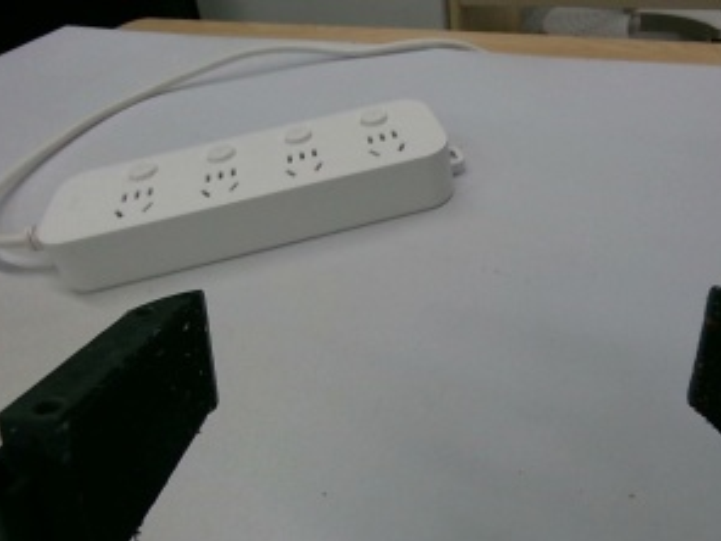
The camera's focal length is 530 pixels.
Question: Suppose the power strip is to be moved into the round button seen at 298,135's column of the photo. Is the needed shift toward the right? Format: JSON
Answer: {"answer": "yes"}

Question: Which way, rightward or leftward in the camera's view, must the power strip be slid to knock into the round button seen at 298,135? Format: JSON
Answer: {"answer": "rightward"}

